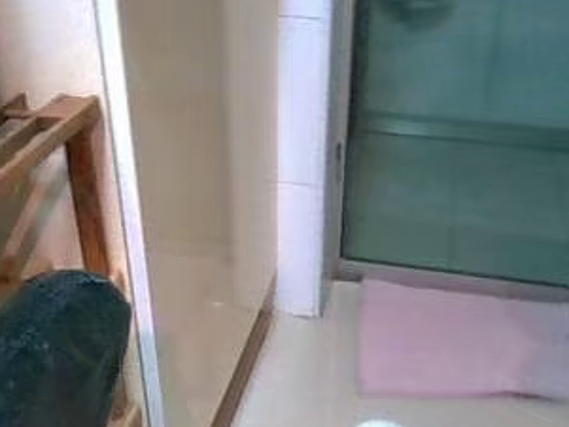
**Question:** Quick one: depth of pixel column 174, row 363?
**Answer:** 85.5 centimetres.

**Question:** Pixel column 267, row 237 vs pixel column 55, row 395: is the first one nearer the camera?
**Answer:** Nope.

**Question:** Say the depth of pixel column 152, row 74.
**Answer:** 69.2 centimetres.

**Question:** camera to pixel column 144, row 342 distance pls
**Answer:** 78.9 centimetres.

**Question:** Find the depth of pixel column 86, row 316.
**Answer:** 8.8 centimetres.

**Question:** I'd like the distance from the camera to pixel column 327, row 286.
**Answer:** 132.2 centimetres.

